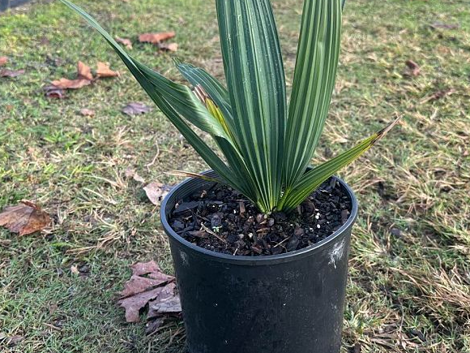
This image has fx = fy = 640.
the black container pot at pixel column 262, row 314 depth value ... 56.6 centimetres
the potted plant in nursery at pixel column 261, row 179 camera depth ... 57.3 centimetres
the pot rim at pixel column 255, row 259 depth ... 53.5 centimetres
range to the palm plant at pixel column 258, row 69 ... 54.4 centimetres
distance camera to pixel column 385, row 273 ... 78.9 centimetres
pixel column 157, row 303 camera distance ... 73.2 centimetres
